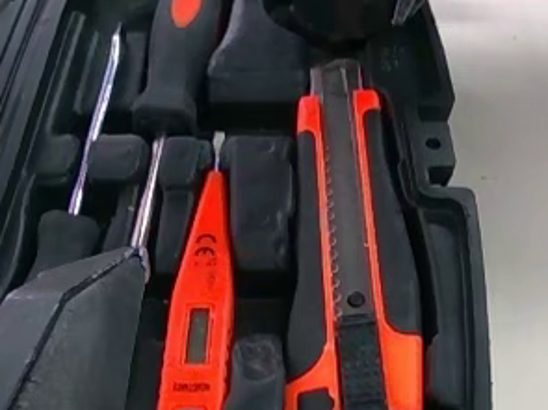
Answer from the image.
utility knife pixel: (x=355, y=271)
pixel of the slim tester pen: (x=192, y=366)
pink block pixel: no pink block in view
